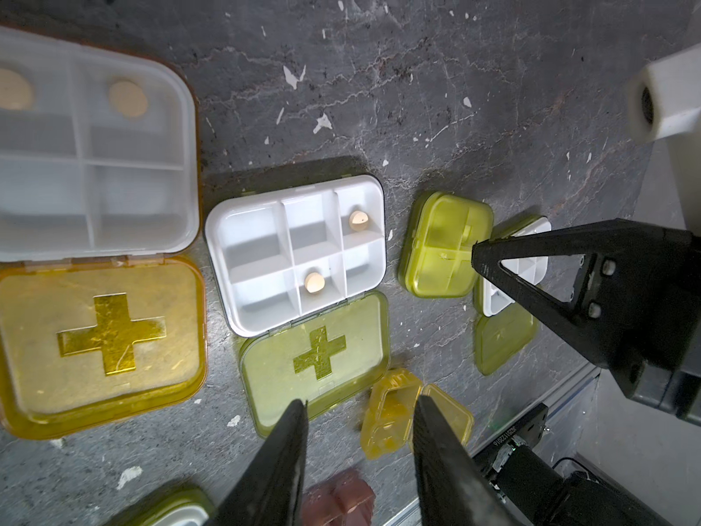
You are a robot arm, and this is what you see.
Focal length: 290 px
Does the orange-lidded pillbox located at (62, 140) fall at a range of less than 1.7 in from the camera?
(1) No
(2) Yes
(1) No

Checking: how far is the spot at pixel (642, 368) from my camera right now?
(1) 17.2 in
(2) 4.6 in
(3) 8.9 in
(2) 4.6 in

Is it the spot at pixel (515, 177) or the spot at pixel (69, 305) that's farther from the camera?
(1) the spot at pixel (69, 305)
(2) the spot at pixel (515, 177)
(2) the spot at pixel (515, 177)

Tell me how far into the scene the spot at pixel (297, 390) sits, measured from the camera.
(1) 7.6 in
(2) 5.0 in
(3) 17.8 in
(4) 11.6 in
(1) 7.6 in

What depth does the camera see the spot at pixel (48, 460) at?
(1) 25.7 in
(2) 5.5 in
(3) 11.8 in
(4) 55.8 in
(2) 5.5 in

Measure how far the orange-lidded pillbox located at (62, 140) and the spot at pixel (69, 305) are from each other.
(1) 2.3 in
(2) 1.2 in
(3) 0.6 in
(4) 0.3 in
(1) 2.3 in

What's the depth to the spot at pixel (223, 146)?
(1) 0.7 in
(2) 2.7 in
(3) 1.4 in
(4) 5.2 in
(4) 5.2 in

